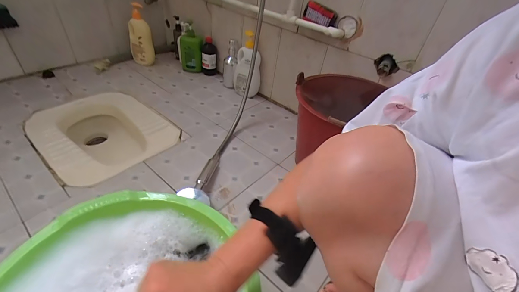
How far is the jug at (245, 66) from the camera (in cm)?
106.9
